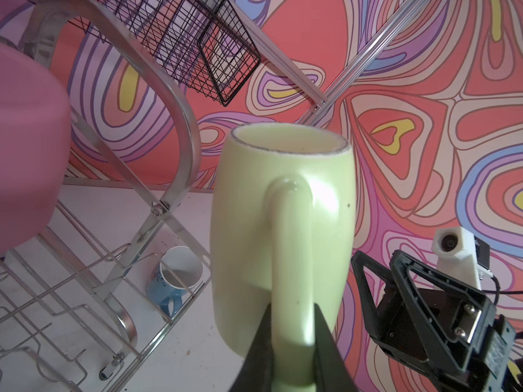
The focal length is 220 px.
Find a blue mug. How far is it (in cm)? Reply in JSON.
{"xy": [164, 290], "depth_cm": 38.7}
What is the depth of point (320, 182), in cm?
8.6
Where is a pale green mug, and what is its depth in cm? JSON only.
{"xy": [284, 184], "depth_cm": 8.2}
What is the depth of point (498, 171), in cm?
47.0
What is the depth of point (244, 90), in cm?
55.9
